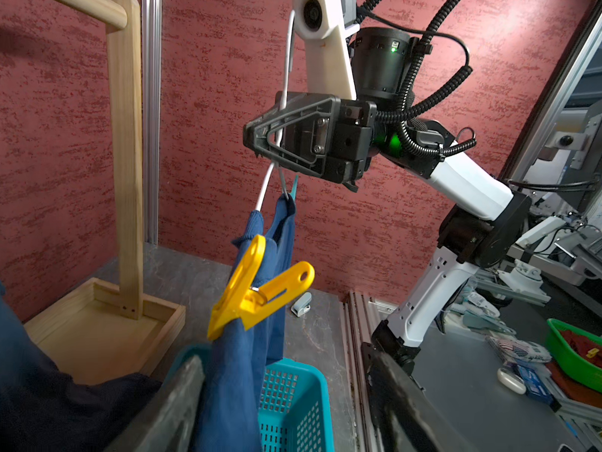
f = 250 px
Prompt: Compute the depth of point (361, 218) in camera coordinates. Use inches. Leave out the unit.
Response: 32

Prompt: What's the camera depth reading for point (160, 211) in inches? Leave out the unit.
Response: 34

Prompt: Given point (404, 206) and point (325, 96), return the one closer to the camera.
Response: point (325, 96)

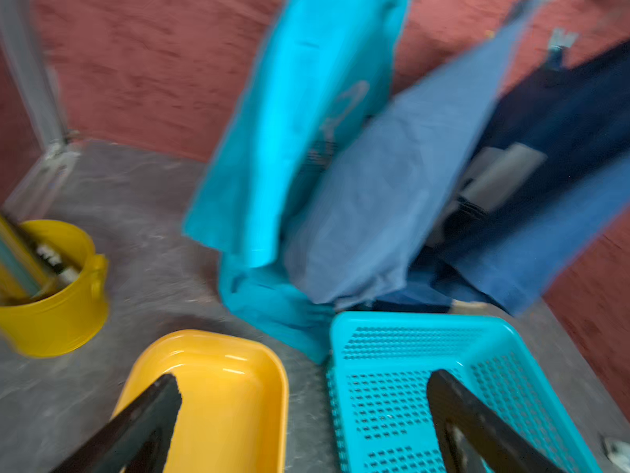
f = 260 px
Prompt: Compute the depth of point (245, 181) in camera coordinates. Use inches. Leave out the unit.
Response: 6

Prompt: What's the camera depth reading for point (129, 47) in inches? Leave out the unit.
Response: 16

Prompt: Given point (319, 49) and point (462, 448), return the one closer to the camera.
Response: point (462, 448)

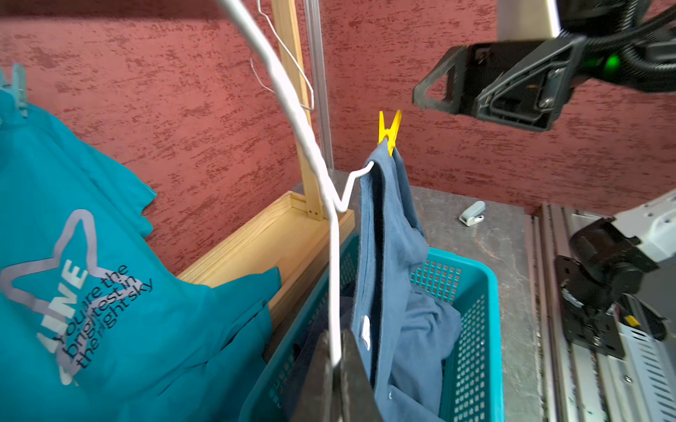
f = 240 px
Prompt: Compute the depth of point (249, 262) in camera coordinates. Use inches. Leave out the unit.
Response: 23

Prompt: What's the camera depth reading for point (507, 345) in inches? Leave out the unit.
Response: 16

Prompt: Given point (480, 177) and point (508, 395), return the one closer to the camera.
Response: point (508, 395)

